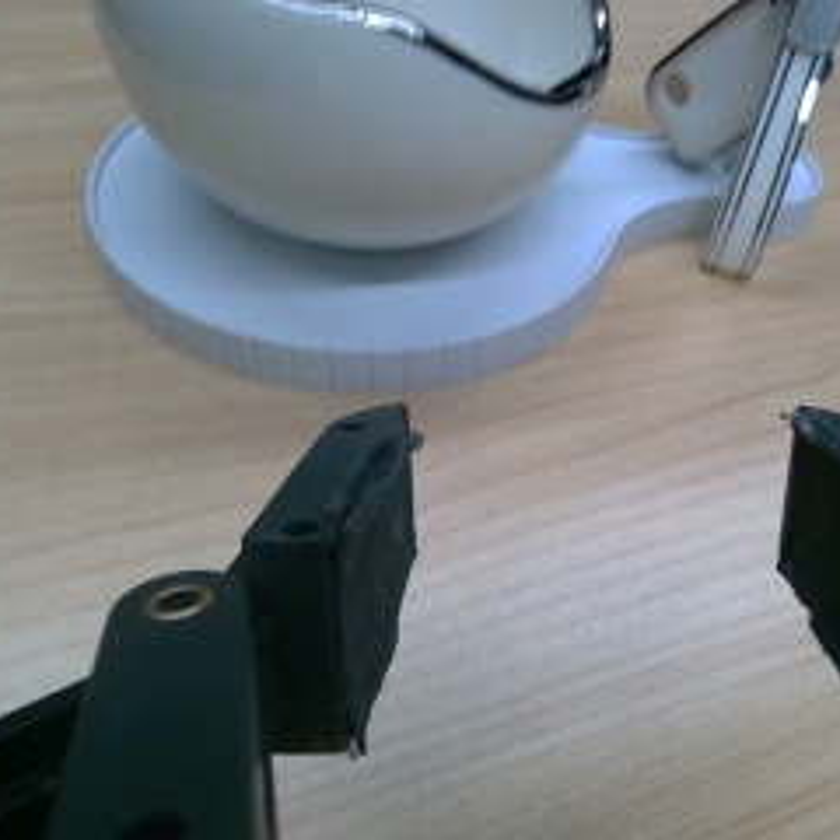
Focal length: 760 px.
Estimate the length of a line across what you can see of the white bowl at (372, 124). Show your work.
True span ≈ 11.0 cm
Edge pixels: (145, 124), (586, 124)
Apparent span = 586 - 145 = 441 px
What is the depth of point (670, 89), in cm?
27.2
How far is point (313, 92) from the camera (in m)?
0.162
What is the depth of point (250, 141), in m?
0.172
